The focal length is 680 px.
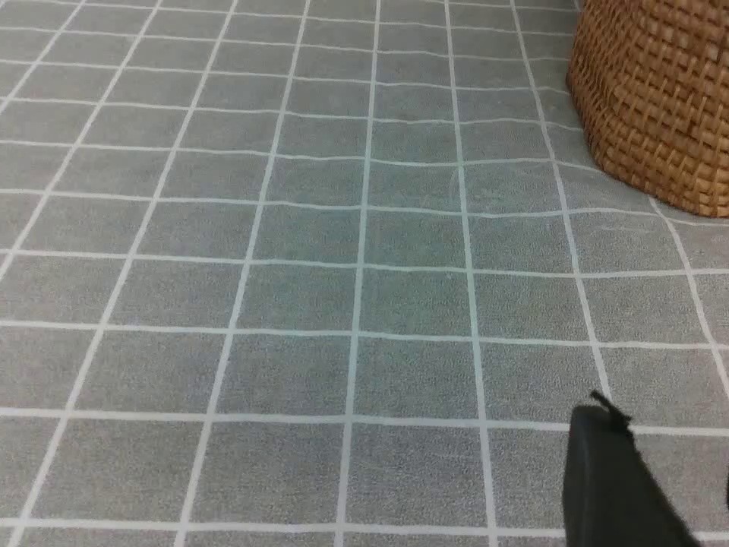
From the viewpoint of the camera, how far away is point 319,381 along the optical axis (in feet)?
0.838

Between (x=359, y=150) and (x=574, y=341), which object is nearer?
(x=574, y=341)

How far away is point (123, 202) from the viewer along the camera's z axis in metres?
0.327

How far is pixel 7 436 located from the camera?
23.3cm

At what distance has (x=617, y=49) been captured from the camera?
0.335 m

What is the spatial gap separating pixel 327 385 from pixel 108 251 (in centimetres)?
11.8

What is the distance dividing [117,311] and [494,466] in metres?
0.157

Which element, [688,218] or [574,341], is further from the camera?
[688,218]

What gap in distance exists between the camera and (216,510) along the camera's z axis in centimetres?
21.8

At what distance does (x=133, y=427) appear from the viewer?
239 millimetres

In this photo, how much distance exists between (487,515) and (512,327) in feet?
0.276

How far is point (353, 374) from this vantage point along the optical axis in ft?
0.845

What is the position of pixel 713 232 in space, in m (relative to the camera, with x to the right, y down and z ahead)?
(0.170, -0.020, 0.325)

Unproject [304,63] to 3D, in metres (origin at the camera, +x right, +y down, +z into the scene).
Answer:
(-0.037, -0.131, 0.434)

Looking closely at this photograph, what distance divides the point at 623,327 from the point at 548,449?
72mm

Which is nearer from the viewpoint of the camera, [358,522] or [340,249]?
[358,522]

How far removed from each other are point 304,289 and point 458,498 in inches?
4.36

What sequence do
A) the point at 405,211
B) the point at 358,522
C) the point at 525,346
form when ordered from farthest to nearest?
the point at 405,211
the point at 525,346
the point at 358,522

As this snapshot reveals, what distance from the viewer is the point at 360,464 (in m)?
0.230

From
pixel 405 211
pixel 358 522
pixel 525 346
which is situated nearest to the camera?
pixel 358 522

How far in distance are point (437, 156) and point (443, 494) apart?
19.6cm

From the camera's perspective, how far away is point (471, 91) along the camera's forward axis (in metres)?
0.417

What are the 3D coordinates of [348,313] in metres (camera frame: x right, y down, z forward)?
(-0.007, 0.016, 0.280)
